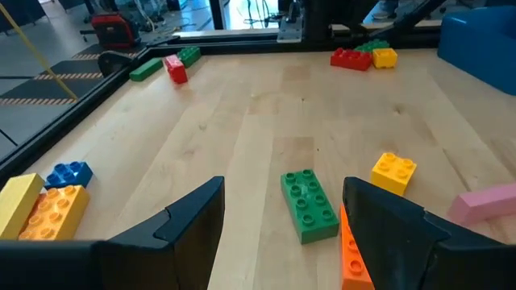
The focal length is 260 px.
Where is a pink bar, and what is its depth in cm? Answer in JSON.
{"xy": [490, 202], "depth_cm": 20.3}
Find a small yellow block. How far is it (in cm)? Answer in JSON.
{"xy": [393, 172], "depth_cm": 24.0}
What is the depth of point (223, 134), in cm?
34.2
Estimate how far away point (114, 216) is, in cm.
25.4
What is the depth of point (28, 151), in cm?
32.3
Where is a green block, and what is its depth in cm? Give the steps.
Pixel: (310, 205)
Opposite edges: (298, 171), (322, 239)
Apparent size = sqrt((322 - 298)^2 + (239 - 171)^2) = 72 px
Real size ≈ 6.6 cm
Depth = focal length * real size / apparent size = 260 * 6.6 / 72 = 23.8 cm
